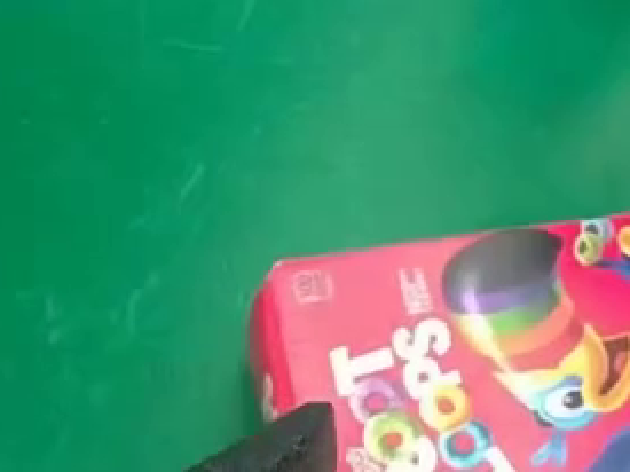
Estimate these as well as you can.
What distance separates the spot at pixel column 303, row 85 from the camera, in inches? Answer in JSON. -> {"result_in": 9.1}
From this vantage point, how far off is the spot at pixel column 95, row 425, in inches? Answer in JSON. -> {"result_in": 7.2}
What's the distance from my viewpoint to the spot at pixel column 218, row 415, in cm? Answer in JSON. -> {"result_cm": 18.5}
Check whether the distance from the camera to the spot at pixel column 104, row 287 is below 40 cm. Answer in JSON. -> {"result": true}
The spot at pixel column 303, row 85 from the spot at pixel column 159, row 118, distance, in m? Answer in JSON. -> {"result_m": 0.042}
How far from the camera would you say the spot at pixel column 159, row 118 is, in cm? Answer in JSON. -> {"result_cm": 22.2}
